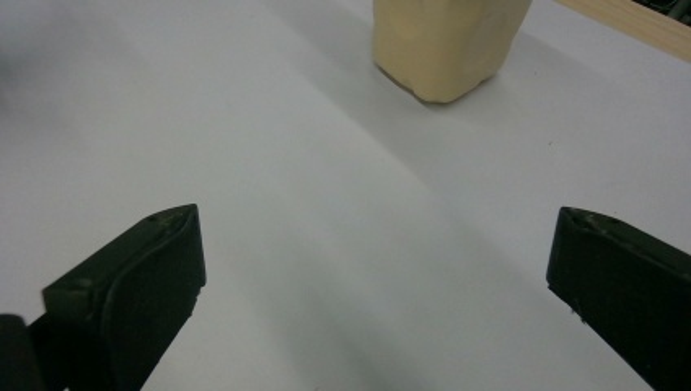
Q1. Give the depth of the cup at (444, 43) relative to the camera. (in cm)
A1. approx. 20.7 cm

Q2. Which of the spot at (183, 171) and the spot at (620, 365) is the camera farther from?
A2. the spot at (183, 171)

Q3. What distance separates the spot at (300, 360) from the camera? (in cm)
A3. approx. 17.4 cm

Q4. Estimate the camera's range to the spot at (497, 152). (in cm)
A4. approx. 23.6 cm

